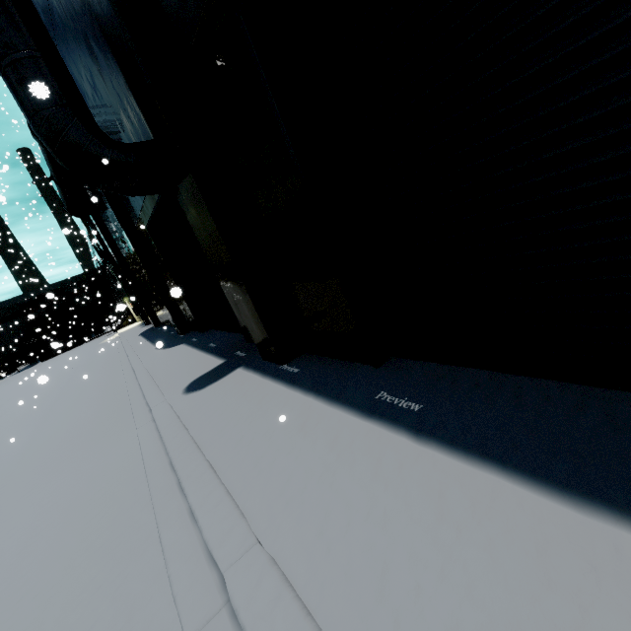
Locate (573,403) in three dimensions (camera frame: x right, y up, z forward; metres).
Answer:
(2.13, -0.73, 2.61)

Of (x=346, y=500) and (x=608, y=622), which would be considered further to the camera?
(x=346, y=500)

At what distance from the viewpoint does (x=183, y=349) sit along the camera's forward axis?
1117 centimetres

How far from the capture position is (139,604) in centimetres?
278

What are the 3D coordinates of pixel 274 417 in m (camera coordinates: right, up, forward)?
(-0.56, -1.39, 4.29)

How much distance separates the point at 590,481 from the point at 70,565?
16.7 feet

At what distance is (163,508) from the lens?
3736 mm

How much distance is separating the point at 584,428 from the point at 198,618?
10.6 ft

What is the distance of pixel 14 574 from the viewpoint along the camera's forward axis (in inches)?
151

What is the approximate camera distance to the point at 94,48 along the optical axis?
7.25 meters

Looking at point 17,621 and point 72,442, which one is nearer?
point 17,621

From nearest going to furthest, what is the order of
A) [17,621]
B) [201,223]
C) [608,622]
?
[608,622]
[17,621]
[201,223]

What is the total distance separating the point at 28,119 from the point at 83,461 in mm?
6226

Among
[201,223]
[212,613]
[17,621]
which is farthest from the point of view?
[201,223]

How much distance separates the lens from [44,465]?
267 inches

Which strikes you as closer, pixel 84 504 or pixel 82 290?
pixel 84 504

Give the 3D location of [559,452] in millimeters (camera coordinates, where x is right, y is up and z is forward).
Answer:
(1760, -985, 2275)

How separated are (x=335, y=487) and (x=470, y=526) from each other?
1.11m

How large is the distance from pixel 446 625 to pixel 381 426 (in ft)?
5.56

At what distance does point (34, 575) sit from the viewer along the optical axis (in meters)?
3.68

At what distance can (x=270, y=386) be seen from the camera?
5266 mm

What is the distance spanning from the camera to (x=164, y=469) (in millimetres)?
4527

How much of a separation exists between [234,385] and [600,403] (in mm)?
5244
